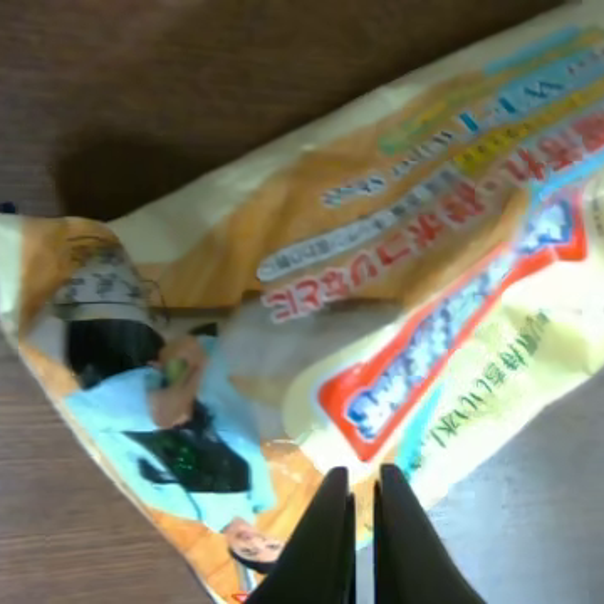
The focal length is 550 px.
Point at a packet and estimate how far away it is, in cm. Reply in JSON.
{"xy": [339, 311], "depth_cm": 11.1}
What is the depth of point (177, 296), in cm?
11.3
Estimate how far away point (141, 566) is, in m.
0.17
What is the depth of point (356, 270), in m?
0.11
